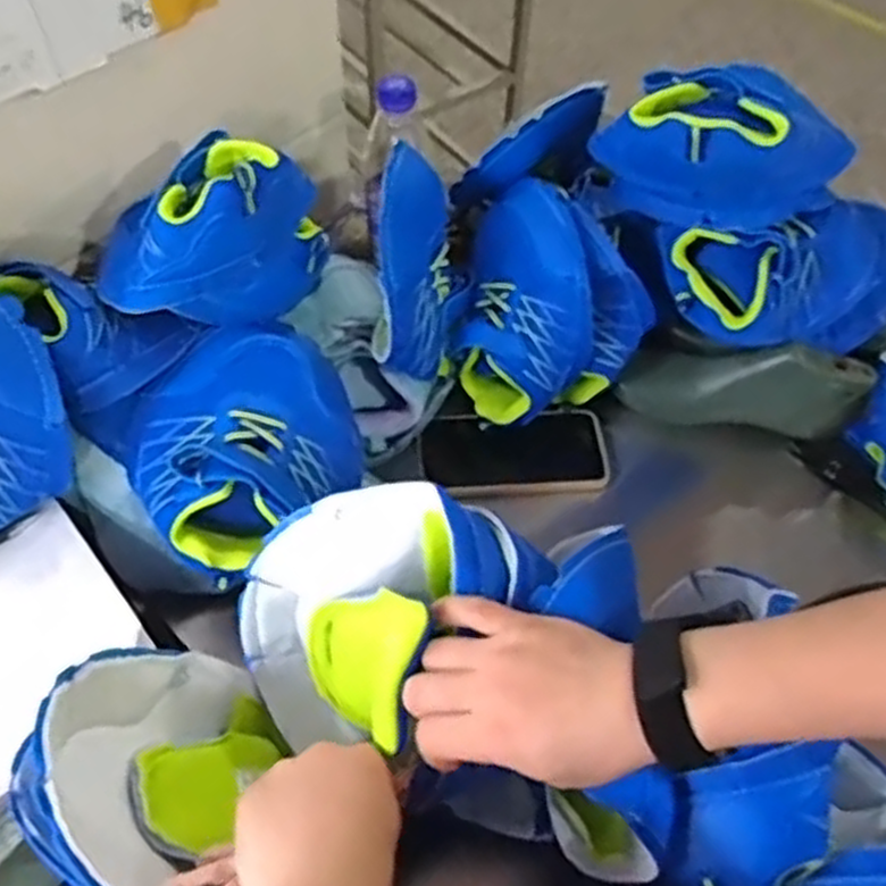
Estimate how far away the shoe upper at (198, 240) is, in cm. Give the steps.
Edge pixels: (105, 244), (328, 244)
True size ≈ 15.6 cm
Size in the image = 328 - 105 = 223 px
Focal length ≈ 870 px
Depth = focal length * true size / size in the image = 870 * 15.6 / 223 = 60.9 cm
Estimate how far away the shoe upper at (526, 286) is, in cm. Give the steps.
Edge pixels: (546, 182), (506, 425)
True size ≈ 20.6 cm
Size in the image = sqrt((546 - 506)^2 + (425 - 182)^2) = 246 px
Depth = focal length * true size / size in the image = 870 * 20.6 / 246 = 72.9 cm
